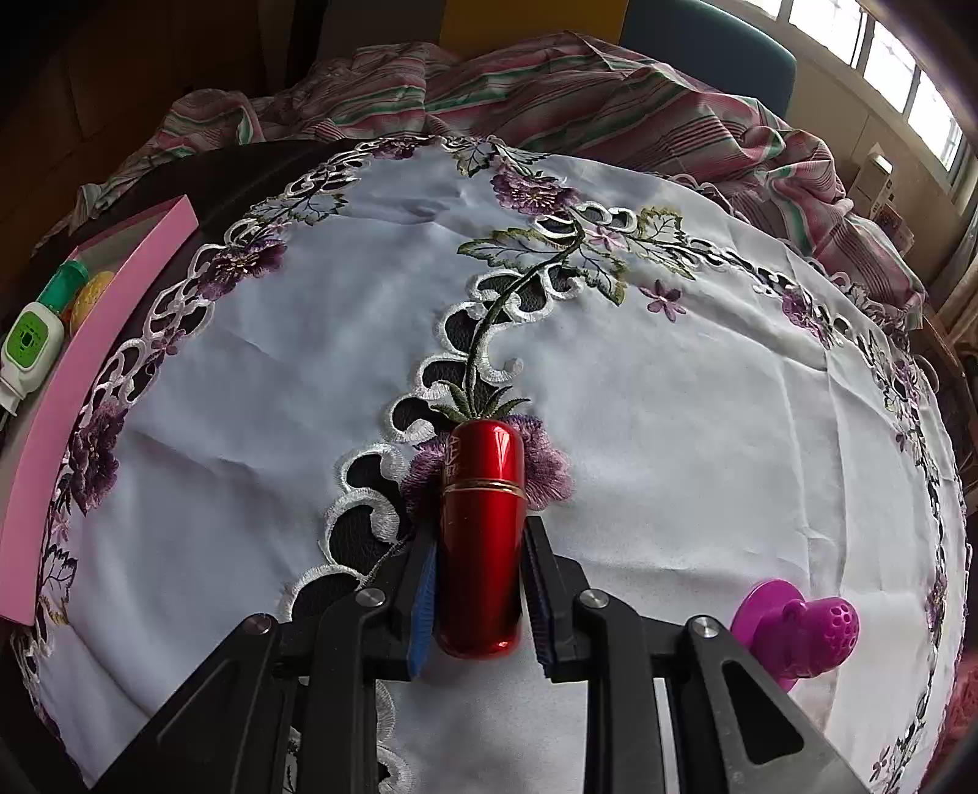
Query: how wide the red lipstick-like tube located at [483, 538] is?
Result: 2.4 cm
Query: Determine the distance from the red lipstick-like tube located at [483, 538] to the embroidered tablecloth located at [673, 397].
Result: 11.1 cm
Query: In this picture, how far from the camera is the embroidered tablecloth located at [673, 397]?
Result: 15.5 cm
